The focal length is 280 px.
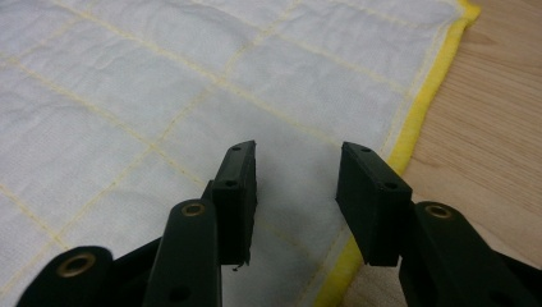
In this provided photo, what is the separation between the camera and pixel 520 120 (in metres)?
0.13

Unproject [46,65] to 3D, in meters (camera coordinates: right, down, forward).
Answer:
(-0.116, -0.045, 0.143)

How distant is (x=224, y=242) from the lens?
0.07 meters

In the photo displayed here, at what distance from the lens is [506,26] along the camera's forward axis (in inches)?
6.37

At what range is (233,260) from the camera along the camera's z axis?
0.07 meters

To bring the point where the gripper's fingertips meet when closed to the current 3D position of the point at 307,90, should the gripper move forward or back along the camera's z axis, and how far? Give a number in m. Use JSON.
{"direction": "forward", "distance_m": 0.024}

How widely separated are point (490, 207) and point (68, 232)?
16.3 centimetres

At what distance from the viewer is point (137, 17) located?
162 mm

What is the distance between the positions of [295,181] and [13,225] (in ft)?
0.36

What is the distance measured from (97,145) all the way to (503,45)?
0.21 meters

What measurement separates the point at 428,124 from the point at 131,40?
16.0cm

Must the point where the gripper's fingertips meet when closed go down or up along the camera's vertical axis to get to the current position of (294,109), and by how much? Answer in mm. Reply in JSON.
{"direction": "up", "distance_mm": 27}

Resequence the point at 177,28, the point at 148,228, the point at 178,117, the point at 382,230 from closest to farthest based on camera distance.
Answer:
the point at 382,230, the point at 148,228, the point at 178,117, the point at 177,28

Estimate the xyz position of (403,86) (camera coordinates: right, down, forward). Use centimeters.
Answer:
(6.7, -3.4, 13.9)

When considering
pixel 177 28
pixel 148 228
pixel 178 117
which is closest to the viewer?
pixel 148 228

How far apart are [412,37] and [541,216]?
0.10 meters

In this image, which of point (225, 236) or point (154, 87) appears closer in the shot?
point (225, 236)

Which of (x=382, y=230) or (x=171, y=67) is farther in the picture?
(x=171, y=67)

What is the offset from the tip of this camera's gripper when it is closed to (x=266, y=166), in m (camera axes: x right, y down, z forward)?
(-0.011, -0.001, 0.004)

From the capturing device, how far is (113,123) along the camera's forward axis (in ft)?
0.41

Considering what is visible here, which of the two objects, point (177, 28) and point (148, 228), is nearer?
point (148, 228)

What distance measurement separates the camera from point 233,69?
0.464 ft

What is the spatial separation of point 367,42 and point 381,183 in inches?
4.39

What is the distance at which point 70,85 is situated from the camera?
0.449ft

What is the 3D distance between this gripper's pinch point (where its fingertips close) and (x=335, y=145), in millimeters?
24

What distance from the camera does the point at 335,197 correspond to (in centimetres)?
11.1

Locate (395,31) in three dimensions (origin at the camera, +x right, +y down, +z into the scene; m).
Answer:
(0.072, -0.070, 0.159)
